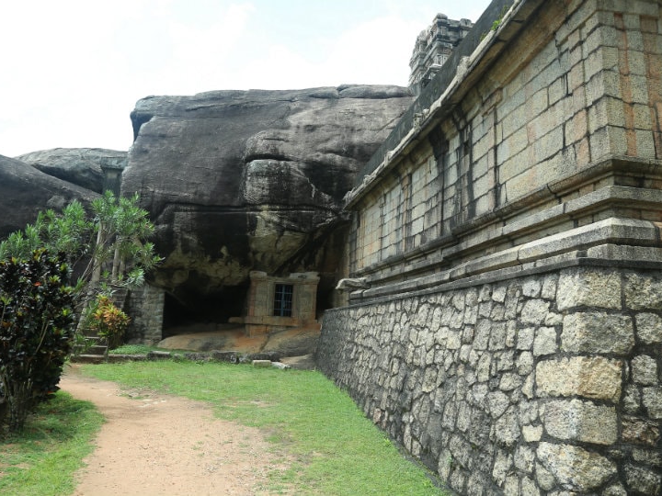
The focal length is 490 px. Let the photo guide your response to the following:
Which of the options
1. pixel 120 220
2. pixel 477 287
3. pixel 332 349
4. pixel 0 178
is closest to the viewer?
pixel 477 287

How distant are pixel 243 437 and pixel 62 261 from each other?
334cm

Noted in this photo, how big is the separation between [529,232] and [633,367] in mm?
1921

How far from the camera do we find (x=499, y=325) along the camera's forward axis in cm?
406

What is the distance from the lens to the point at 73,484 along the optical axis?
4.05 meters

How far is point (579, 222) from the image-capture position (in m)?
4.09

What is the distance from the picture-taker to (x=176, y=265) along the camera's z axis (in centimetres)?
1520

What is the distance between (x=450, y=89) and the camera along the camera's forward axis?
638 cm

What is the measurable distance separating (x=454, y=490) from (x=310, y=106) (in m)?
14.1

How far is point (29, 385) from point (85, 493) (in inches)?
93.0

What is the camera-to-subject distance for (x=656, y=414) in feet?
9.94

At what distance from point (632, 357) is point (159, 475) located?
3.95m

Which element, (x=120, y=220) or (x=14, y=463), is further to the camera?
(x=120, y=220)

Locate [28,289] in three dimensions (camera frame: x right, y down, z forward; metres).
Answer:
(-3.54, 0.49, 5.67)

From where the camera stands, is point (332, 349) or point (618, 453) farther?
point (332, 349)

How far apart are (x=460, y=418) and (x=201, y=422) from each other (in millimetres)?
3633

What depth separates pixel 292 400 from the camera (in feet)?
25.8

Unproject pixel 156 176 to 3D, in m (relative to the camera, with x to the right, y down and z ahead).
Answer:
(-5.23, -2.14, 14.61)

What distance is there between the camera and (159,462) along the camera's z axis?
189 inches

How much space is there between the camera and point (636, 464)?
2.91 m

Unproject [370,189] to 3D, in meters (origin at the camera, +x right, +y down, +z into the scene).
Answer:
(0.88, -1.29, 10.90)

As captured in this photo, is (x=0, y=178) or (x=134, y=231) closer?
(x=134, y=231)

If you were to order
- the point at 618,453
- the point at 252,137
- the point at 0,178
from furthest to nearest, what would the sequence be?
the point at 0,178 > the point at 252,137 > the point at 618,453
